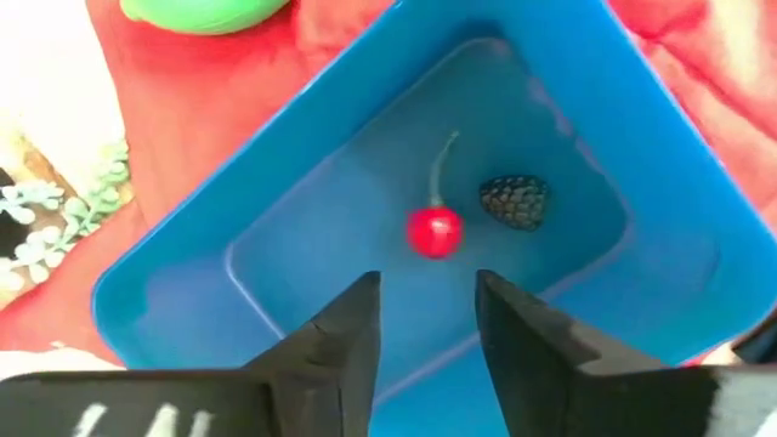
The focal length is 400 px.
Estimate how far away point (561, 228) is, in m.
0.166
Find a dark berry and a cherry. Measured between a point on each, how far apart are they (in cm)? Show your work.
Dark berry: pixel (512, 200), depth ≈ 16.2 cm
Cherry: pixel (434, 228), depth ≈ 16.1 cm
Offset across the image ≈ 3.5 cm
Depth offset = 16.2 − 16.1 = 0.1 cm
Total distance = √(offset across the image² + depth offset²) = √(3.5² + 0.1²) = 3.5 cm
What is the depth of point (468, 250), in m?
0.176
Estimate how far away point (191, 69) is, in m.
0.184
